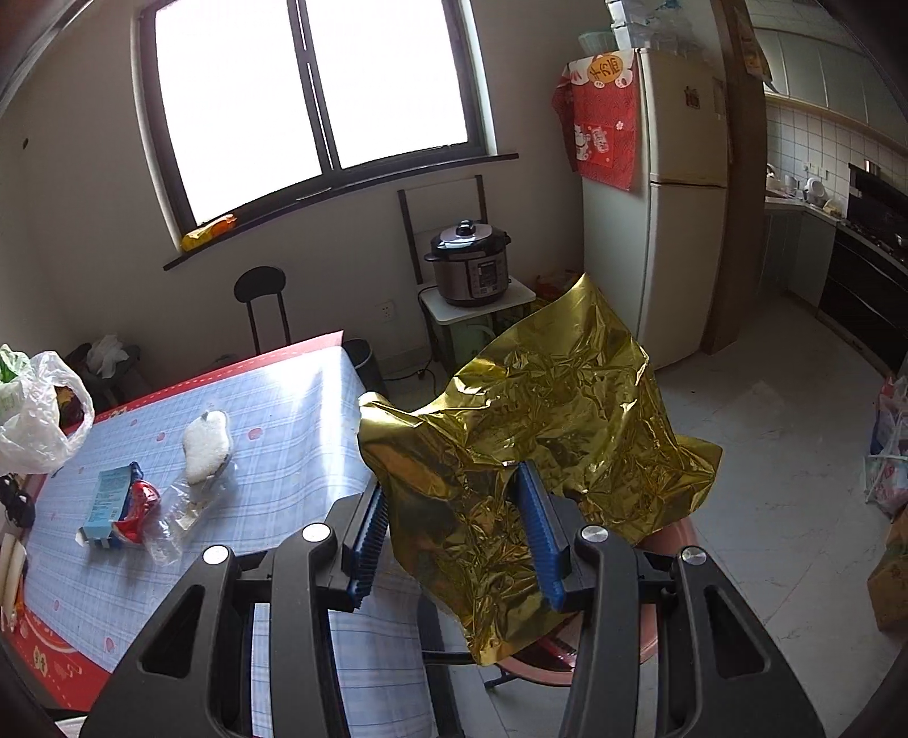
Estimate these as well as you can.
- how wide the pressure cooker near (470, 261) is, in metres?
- Probably around 0.284m.
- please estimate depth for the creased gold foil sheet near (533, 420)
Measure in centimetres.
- Maybe 13.2cm.
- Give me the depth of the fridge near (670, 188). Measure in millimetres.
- The camera is 901mm from the fridge near (670, 188).
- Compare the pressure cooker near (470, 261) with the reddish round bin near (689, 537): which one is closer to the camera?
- Should be the reddish round bin.
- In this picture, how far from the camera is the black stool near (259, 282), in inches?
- I'd say 43.6in.
